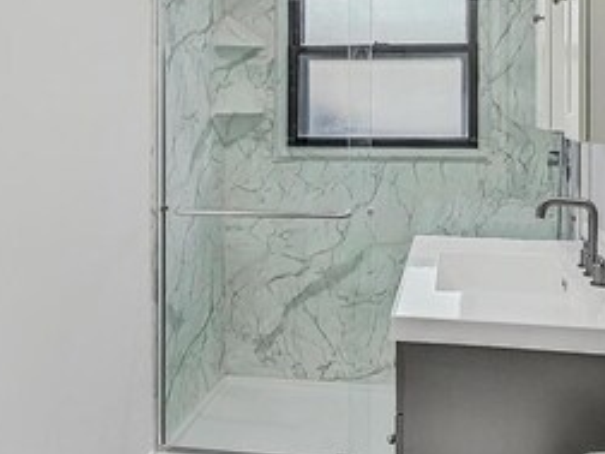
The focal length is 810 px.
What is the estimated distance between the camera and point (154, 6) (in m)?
2.85

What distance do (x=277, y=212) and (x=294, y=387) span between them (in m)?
0.70

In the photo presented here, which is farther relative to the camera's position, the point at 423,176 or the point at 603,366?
the point at 423,176

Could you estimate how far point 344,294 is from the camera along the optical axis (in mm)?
3124

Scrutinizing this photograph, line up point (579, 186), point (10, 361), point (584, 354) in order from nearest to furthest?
point (584, 354) < point (10, 361) < point (579, 186)

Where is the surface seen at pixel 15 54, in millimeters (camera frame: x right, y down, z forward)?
(-695, -421, 1955)

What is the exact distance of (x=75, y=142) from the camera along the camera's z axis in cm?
230

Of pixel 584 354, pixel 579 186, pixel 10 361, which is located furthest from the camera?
pixel 579 186

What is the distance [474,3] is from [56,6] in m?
1.46

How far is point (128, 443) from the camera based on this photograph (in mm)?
2763

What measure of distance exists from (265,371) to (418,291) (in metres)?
1.48

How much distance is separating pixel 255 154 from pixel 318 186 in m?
0.28

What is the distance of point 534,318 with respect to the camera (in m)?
1.66

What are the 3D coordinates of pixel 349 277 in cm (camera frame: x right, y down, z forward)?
(18, 19, 311)

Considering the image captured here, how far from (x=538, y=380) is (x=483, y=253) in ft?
3.05

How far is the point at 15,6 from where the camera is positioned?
194cm

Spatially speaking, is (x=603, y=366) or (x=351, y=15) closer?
(x=603, y=366)

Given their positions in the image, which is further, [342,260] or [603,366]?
[342,260]

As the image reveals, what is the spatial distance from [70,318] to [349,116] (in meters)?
1.27

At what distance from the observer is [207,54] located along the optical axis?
3.08m

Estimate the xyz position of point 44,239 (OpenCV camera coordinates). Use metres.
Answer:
(-0.68, 0.03, 2.15)

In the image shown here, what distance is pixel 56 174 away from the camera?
2.20m

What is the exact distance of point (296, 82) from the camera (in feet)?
10.0
